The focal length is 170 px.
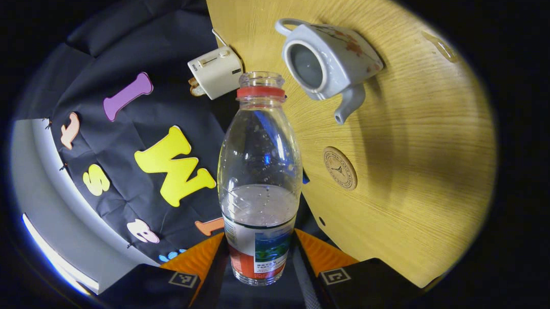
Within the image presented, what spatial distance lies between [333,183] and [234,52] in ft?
1.756

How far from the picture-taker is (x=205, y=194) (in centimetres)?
68.3

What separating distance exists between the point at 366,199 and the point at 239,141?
0.822ft

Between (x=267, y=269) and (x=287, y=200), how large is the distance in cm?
7.6

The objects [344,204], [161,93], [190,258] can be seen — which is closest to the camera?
[190,258]

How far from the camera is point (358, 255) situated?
1.153ft

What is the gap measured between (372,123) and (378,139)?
2.2cm

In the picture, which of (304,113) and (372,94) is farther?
(304,113)

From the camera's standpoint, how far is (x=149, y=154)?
594mm

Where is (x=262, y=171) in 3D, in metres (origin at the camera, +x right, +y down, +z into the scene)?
(-0.007, 0.011, 0.095)

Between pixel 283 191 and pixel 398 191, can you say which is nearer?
pixel 283 191

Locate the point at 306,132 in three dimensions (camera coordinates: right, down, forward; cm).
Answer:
(6.7, -5.4, 34.2)

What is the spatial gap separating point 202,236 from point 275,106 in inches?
34.34

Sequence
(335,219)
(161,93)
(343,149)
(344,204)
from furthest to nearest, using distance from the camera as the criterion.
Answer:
(161,93) → (335,219) → (344,204) → (343,149)

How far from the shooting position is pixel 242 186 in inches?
3.77

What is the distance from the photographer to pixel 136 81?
0.507 m

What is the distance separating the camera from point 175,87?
22.82 inches

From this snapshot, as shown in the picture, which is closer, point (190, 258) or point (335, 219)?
point (190, 258)

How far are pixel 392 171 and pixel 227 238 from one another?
19.5 cm

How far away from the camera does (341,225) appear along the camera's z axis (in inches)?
16.50

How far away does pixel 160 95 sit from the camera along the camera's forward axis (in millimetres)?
566

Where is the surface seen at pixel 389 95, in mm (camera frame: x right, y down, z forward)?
(107, -64, 116)

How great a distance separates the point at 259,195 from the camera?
9.6 centimetres
